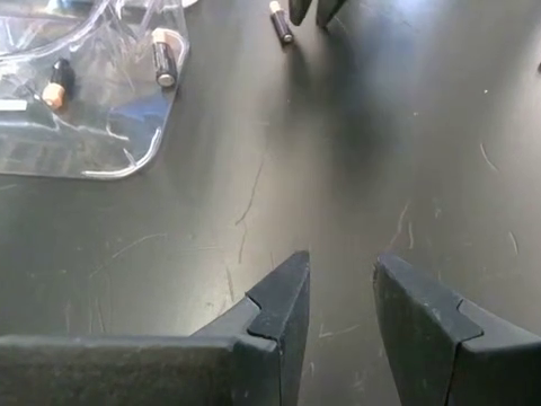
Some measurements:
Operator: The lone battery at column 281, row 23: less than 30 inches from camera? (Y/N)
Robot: Y
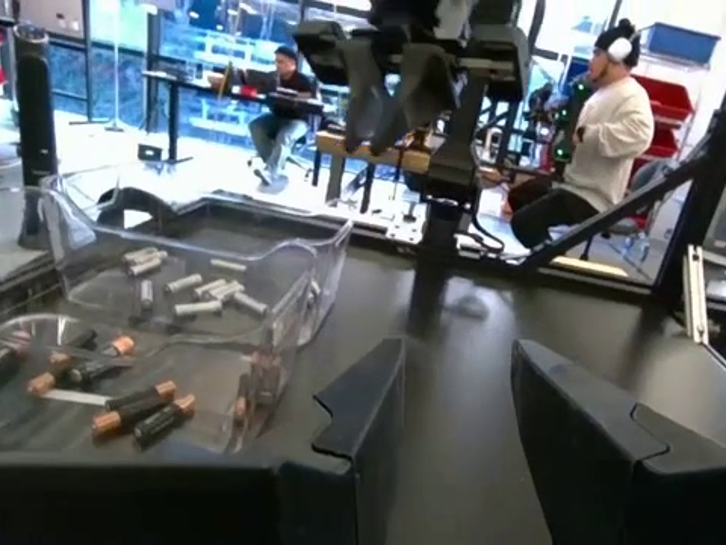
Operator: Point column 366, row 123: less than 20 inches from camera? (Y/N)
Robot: Y
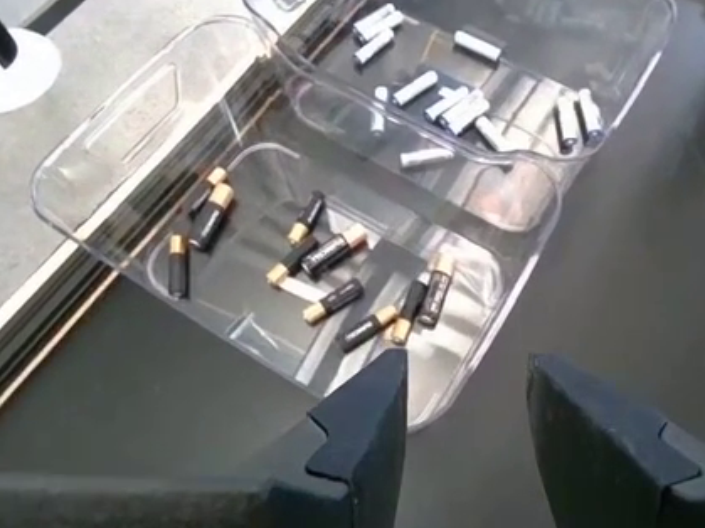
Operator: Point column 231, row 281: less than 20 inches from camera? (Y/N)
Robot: Y
